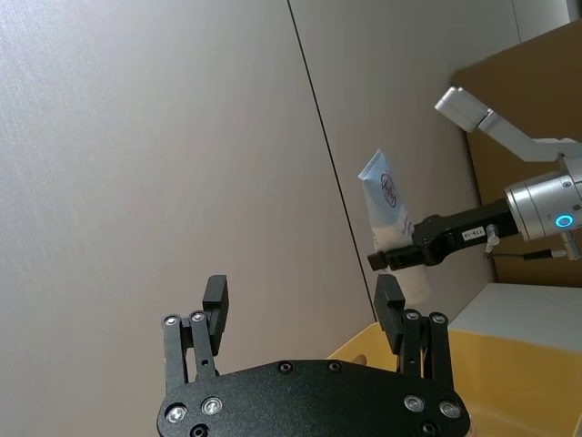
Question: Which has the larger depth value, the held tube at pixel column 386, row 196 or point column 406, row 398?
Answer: The held tube at pixel column 386, row 196

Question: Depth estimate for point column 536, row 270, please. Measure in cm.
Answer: 78 cm

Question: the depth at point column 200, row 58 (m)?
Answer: 0.44 m

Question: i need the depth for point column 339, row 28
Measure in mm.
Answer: 588 mm

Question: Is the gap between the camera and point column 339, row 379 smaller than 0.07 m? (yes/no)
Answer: No

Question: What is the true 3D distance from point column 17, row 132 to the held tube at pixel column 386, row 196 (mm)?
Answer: 354 mm

